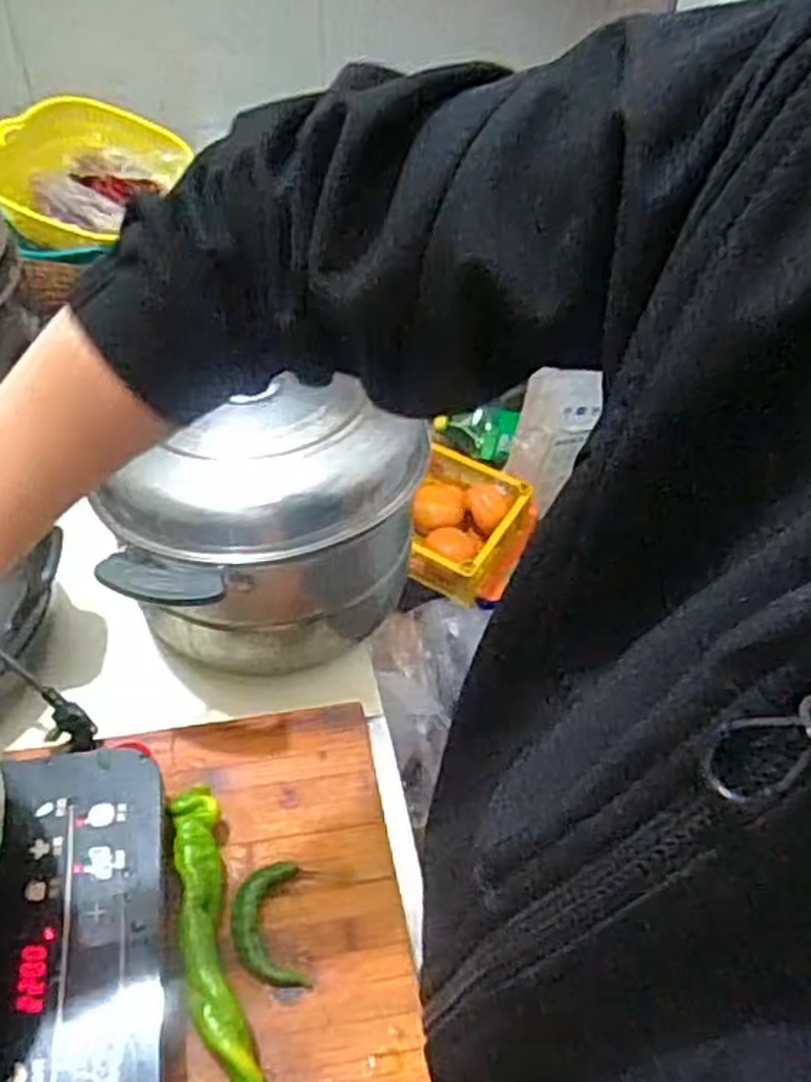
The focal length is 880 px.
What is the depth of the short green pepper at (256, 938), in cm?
58.6
